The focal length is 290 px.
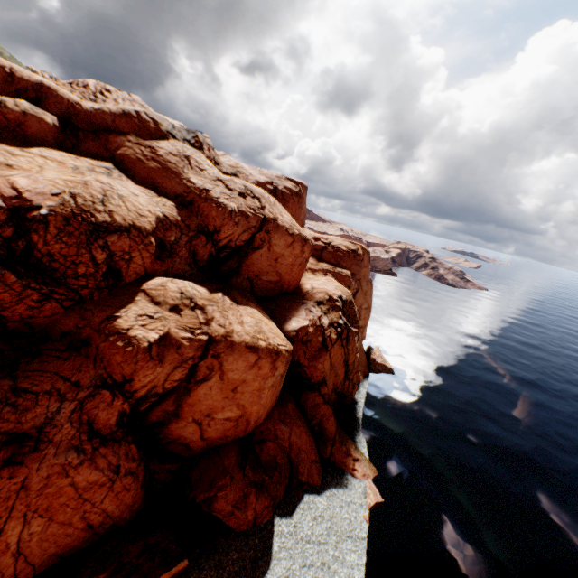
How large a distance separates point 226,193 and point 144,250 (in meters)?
11.8

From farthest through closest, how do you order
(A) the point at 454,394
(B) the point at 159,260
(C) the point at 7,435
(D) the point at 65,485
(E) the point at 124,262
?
(A) the point at 454,394
(B) the point at 159,260
(E) the point at 124,262
(D) the point at 65,485
(C) the point at 7,435

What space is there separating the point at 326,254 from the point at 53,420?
4421 centimetres

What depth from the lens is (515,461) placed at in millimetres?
37875

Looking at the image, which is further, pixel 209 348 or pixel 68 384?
pixel 209 348

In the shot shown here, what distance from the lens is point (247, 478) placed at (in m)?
23.8

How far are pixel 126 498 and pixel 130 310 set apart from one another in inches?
504

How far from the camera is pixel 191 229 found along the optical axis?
92.8 feet

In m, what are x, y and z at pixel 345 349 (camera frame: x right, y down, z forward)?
(7.05, 7.50, 36.09)

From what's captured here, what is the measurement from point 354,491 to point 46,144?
42.9 m

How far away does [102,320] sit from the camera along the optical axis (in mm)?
19531

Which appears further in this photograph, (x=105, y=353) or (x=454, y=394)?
(x=454, y=394)

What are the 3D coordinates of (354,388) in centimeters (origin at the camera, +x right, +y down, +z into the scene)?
(929, 1416, 4100)

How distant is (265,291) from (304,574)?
25.6 m

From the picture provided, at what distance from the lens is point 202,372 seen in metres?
22.9

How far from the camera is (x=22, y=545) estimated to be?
16.0 m

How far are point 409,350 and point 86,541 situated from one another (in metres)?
58.3

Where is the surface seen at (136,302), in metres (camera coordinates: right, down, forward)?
(-11.34, 0.98, 21.53)

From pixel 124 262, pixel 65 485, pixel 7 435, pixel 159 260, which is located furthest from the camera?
pixel 159 260

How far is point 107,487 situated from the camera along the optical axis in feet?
61.0

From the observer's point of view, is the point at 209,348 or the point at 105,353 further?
the point at 209,348

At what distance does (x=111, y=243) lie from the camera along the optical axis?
66.3ft

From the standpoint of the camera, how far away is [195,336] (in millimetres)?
21859
